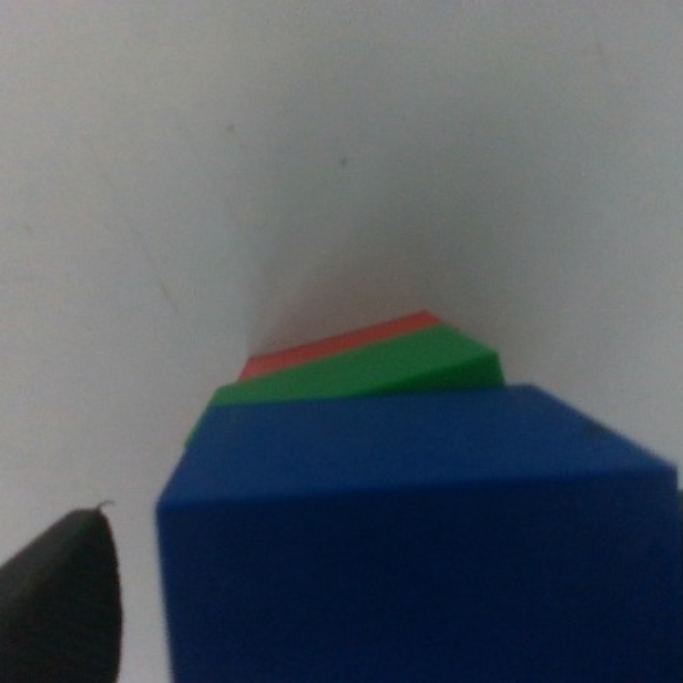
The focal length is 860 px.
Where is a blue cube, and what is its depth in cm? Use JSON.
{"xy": [420, 537], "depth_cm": 10.5}
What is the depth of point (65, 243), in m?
0.223
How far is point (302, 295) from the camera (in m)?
0.227
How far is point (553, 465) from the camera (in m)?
0.116
